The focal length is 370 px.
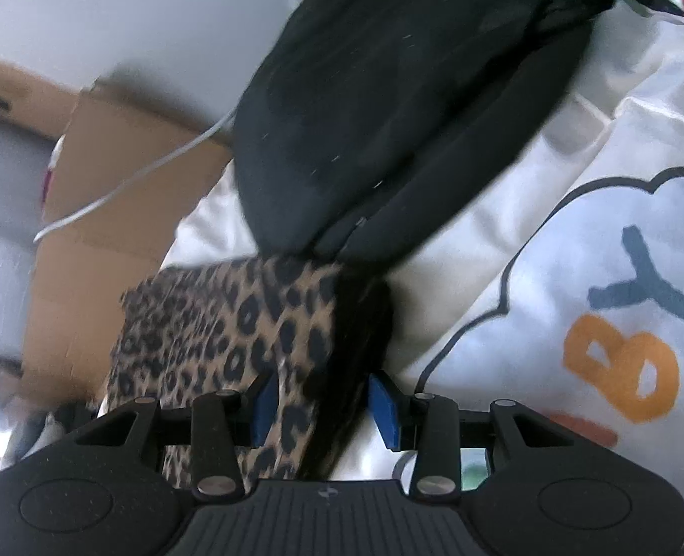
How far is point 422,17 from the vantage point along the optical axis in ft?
0.575

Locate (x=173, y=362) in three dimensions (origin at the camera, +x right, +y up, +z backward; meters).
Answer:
(-0.142, -0.070, -0.287)

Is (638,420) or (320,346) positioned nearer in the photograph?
(638,420)

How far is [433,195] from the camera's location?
0.501ft

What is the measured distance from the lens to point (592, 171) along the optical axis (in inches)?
4.42

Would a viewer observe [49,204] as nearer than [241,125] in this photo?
No

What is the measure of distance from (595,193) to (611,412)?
7.6cm

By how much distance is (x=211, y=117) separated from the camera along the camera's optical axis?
400 mm

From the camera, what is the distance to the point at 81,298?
1.766 feet

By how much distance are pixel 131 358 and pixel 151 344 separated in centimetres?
3.3

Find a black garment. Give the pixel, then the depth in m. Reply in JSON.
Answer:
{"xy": [409, 100], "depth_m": 0.160}

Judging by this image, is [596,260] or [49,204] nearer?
[596,260]

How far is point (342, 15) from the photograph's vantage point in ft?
0.823

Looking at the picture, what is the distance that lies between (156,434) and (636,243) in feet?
0.495

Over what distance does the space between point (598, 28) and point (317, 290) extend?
190mm

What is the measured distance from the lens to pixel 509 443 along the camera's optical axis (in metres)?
0.067

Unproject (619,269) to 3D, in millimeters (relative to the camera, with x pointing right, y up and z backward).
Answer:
(93, 4, -101)

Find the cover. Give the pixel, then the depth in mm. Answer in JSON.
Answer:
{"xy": [634, 301], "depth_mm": 96}

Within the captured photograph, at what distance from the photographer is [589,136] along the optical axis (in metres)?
0.117
